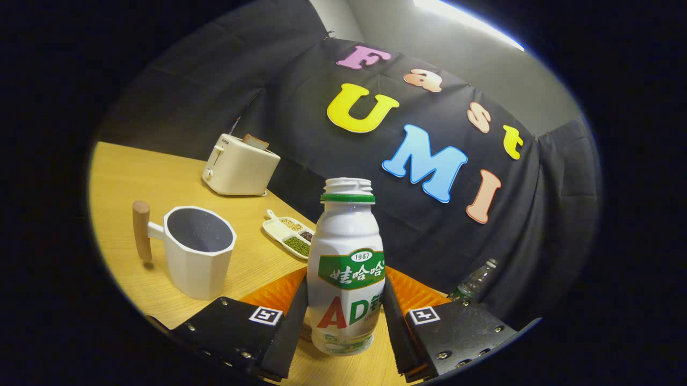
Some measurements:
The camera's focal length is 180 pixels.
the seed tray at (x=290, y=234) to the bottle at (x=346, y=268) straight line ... 28.1 centimetres
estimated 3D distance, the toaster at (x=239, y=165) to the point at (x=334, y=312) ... 45.2 centimetres
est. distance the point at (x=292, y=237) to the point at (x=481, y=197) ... 76.4 centimetres
